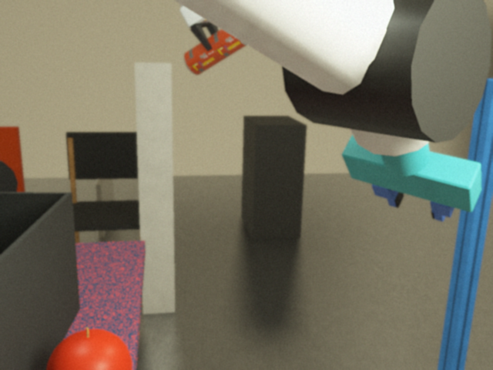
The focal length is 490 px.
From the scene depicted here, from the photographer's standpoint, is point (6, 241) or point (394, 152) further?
point (6, 241)

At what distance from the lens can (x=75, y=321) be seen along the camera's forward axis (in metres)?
0.66

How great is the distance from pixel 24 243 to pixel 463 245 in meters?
1.55

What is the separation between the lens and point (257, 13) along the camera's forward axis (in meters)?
0.29

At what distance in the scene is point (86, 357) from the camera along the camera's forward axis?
46.4 centimetres

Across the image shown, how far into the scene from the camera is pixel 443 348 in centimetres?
182.2

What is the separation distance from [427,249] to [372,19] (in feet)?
10.94

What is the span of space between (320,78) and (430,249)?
332.4 cm

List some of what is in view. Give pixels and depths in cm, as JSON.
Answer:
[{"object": "can", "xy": [218, 52], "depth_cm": 97.7}]

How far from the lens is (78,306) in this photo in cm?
68.3

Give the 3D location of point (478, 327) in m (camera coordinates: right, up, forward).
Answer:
(1.148, -0.703, 2.421)

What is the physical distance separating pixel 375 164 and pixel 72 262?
1.344 feet

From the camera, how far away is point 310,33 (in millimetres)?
308

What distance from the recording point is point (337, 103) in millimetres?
373

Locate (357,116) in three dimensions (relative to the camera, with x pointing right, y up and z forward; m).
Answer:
(0.084, 0.052, 0.369)

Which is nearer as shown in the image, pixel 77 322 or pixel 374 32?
pixel 374 32

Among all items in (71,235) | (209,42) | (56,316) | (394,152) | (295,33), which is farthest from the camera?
(209,42)

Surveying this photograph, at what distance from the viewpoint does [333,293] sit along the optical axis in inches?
107.46
